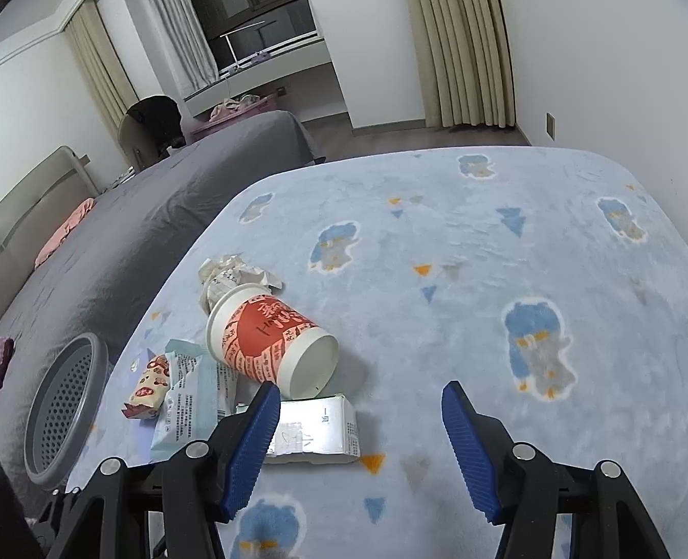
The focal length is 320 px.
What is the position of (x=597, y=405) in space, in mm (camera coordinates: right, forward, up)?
(167, 144, -78)

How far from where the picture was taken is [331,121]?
2497 mm

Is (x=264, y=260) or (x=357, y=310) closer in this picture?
(x=357, y=310)

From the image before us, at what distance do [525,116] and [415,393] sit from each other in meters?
1.641

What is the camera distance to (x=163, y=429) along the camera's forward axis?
0.169 meters

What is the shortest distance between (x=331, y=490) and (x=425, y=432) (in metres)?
0.071

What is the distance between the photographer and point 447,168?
1.364 ft

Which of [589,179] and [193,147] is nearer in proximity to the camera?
[589,179]

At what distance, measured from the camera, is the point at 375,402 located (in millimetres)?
203

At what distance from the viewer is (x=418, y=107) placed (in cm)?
174.7

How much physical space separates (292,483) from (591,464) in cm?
19.6

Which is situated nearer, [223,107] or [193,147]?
[193,147]

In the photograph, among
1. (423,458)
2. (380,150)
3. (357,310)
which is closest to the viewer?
(423,458)

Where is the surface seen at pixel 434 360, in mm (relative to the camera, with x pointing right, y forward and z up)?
(65, 213, -57)

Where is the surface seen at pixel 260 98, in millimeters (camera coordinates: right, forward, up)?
(-712, 2272, 1533)

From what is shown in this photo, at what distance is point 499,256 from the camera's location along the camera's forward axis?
0.874 feet

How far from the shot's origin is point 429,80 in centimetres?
150.1

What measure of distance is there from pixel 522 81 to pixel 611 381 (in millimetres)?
1615

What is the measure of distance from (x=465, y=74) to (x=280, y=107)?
66.55 inches

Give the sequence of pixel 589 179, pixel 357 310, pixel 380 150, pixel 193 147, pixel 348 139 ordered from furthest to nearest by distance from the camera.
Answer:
pixel 348 139 > pixel 380 150 > pixel 193 147 > pixel 589 179 > pixel 357 310

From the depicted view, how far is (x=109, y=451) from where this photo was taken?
0.227 m

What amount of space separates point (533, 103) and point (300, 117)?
2027mm

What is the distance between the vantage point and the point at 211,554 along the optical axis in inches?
1.49
